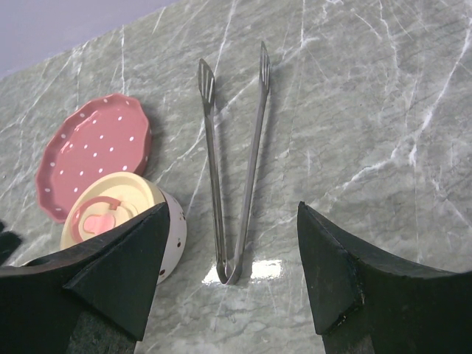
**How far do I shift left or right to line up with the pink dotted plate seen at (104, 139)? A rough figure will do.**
The left/right gap between the gripper fingers and the pink dotted plate measures 19 cm left.

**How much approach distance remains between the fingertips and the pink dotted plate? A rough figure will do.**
In the gripper's forward direction, the gap from the tips to the pink dotted plate measures 22 cm.

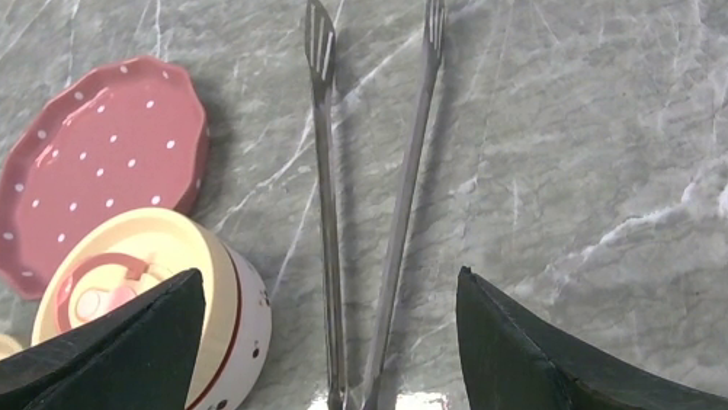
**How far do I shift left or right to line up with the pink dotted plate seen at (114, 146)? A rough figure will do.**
The left/right gap between the gripper fingers and the pink dotted plate measures 17 cm left.

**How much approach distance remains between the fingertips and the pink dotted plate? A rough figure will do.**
In the gripper's forward direction, the gap from the tips to the pink dotted plate measures 23 cm.

